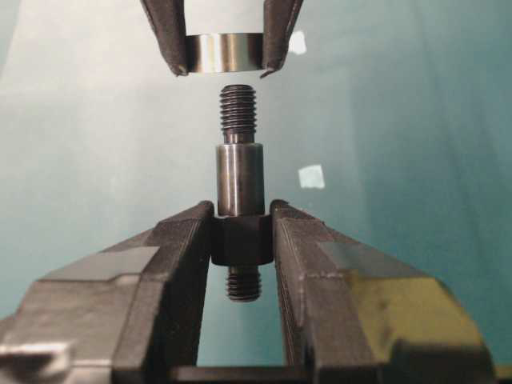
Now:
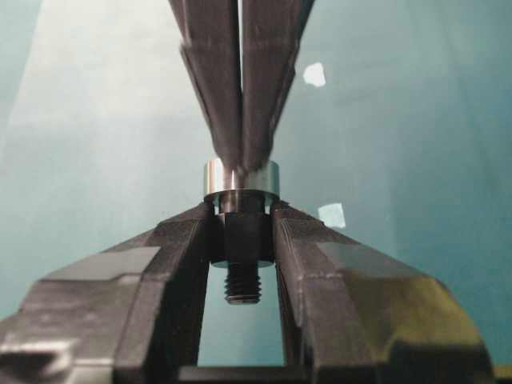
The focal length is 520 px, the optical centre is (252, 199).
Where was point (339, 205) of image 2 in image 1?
[319, 166]
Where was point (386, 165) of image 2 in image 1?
[364, 129]
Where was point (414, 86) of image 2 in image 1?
[393, 53]
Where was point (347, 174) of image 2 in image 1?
[327, 138]
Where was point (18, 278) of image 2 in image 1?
[11, 241]
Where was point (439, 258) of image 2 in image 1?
[413, 216]
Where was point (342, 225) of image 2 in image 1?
[321, 186]
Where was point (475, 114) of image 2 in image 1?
[450, 80]
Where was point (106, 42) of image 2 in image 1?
[91, 12]
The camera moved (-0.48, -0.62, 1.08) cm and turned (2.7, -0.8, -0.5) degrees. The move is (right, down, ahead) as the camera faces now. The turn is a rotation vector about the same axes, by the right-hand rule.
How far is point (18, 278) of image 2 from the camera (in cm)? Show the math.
Match in image 1: (11, 241)
Lens distortion: small
Without the rotation = (11, 241) rotated by (-2.7, 0.8, 0.5) degrees = (18, 263)
Parallax in y = 263 − 278 = -15 px
Pixels from centre = 263 − 199 = 64 px
Depth = (focal length × move down − pixels from centre × move ahead) ÷ parallax = (520 × (-0.62) − 64 × 1.08) ÷ (-15) = (-322.4 − 69.12) ÷ (-15) = -391.52 ÷ (-15) = 26.1 cm
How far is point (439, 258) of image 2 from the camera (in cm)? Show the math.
Match in image 1: (413, 216)
Lens distortion: small
Without the rotation = (413, 216) rotated by (-2.7, 0.8, 0.5) degrees = (421, 242)
Parallax in x = 421 − 439 = -18 px
Pixels from centre = 421 − 252 = 169 px
Depth = (focal length × move right − pixels from centre × move ahead) ÷ parallax = (520 × (-0.48) − 169 × 1.08) ÷ (-18) = (-249.6 − 182.52) ÷ (-18) = -432.12 ÷ (-18) = 24.0 cm
